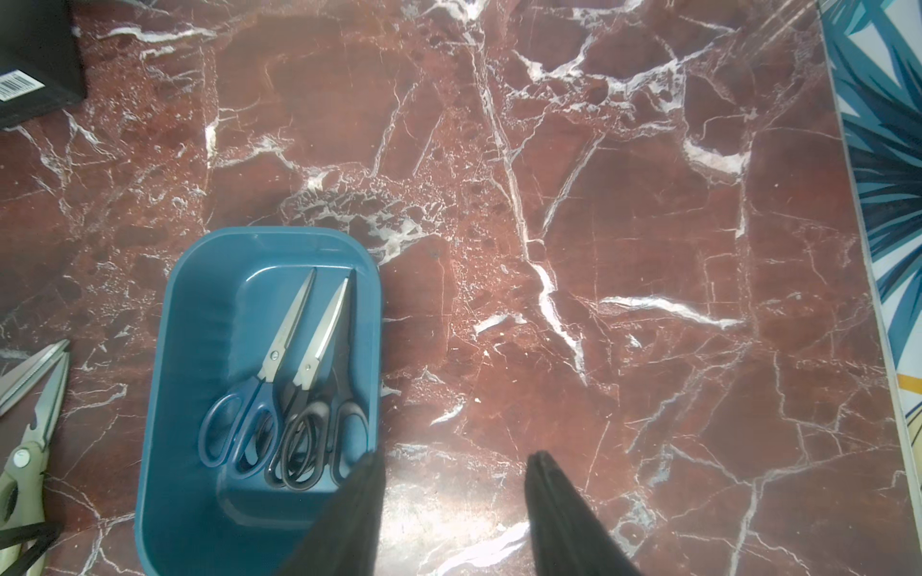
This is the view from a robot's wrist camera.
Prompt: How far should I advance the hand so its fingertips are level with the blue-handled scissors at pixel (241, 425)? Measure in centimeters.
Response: 12.3 centimeters

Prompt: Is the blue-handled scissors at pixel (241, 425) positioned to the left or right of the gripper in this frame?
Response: left

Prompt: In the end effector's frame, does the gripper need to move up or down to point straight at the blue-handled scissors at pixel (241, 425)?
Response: down

